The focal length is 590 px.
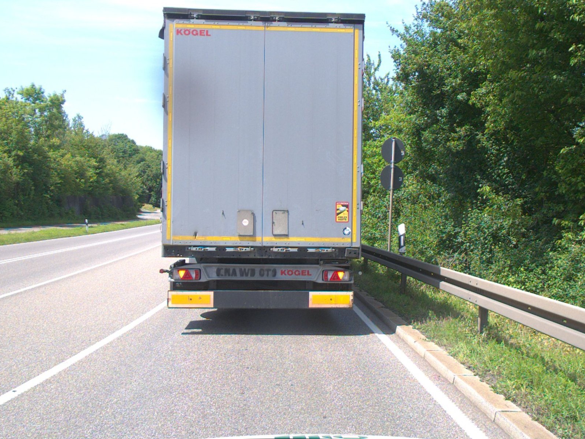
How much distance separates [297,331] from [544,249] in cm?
648

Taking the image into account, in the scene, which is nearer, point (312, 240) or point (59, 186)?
point (312, 240)

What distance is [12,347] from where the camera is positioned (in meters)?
6.72

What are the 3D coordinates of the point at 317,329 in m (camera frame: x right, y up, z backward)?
(0.34, -1.41, -7.97)

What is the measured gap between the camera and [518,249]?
13.1m

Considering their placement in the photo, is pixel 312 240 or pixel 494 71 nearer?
pixel 312 240

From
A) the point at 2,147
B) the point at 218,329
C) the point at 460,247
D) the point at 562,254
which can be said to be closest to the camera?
the point at 218,329

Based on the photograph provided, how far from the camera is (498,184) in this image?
14.0 metres

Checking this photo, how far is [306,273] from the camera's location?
25.4ft

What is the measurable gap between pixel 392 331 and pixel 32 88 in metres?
64.8

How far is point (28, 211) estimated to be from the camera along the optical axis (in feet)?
176

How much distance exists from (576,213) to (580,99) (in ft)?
7.88

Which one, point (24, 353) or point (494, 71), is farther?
point (494, 71)

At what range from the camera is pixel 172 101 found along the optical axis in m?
7.39

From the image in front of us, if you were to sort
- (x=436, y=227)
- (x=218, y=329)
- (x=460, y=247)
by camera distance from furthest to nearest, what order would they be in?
(x=436, y=227) > (x=460, y=247) > (x=218, y=329)

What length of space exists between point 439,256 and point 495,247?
2272mm

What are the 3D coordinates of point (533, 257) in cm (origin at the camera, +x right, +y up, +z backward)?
(468, -70, -1149)

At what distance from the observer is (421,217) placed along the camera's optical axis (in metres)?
17.9

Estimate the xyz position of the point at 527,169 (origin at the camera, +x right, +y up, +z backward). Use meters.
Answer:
(5.16, 1.03, -12.97)

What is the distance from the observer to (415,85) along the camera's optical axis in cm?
1481

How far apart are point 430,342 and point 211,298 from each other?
2.75 metres

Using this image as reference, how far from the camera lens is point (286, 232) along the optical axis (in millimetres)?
7747

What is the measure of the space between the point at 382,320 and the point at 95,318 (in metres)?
4.18
